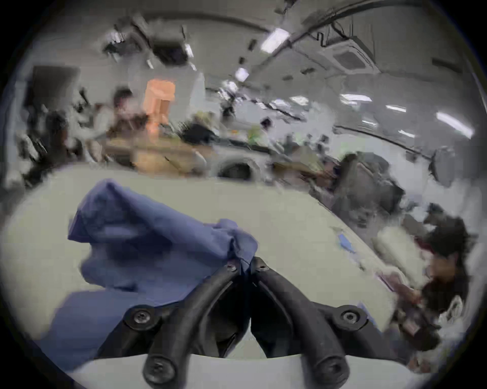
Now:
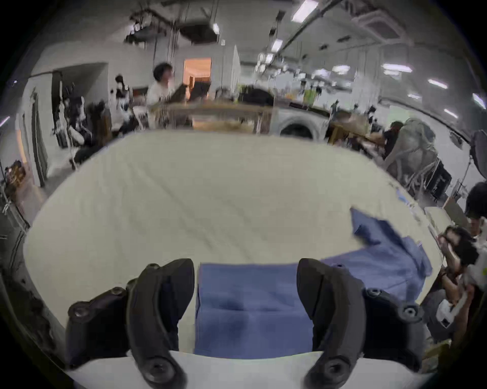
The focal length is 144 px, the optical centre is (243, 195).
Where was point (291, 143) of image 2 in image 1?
[220, 191]
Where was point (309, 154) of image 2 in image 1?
[236, 207]
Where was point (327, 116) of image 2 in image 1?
[271, 154]
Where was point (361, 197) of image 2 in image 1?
[285, 267]
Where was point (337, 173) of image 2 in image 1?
[261, 234]
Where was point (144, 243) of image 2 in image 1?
out of view
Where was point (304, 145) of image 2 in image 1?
[235, 193]
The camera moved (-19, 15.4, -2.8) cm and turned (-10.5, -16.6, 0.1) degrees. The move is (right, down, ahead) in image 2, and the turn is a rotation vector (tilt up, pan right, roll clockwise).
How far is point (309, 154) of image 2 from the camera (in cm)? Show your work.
In image 1: (236, 207)
Lens distortion: too large to triangulate
Estimated depth ≈ 71.3 cm
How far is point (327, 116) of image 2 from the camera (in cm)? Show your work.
In image 1: (271, 154)
Lens distortion: too large to triangulate
Estimated depth ≈ 110.1 cm
